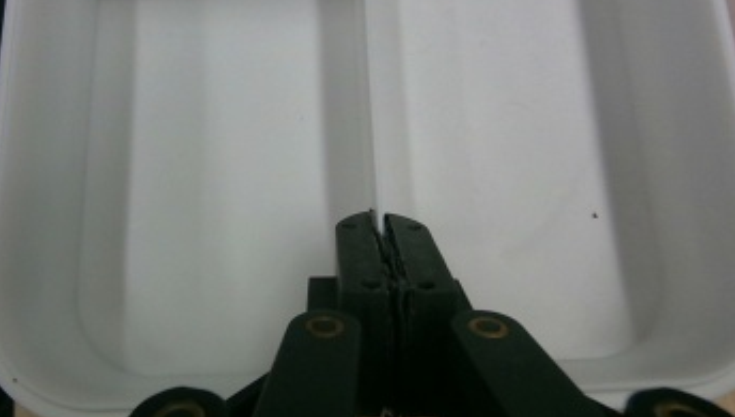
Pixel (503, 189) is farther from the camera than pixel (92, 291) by 4.3 centimetres.
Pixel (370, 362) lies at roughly 7.8 centimetres from the camera.
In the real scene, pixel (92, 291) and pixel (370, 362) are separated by 13.0 centimetres, point to point.
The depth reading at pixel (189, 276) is 16.5 centimetres.
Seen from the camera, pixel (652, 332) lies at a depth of 18.3 centimetres.
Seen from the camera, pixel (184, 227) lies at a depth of 17.0 centimetres.
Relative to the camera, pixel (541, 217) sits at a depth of 20.0 centimetres.
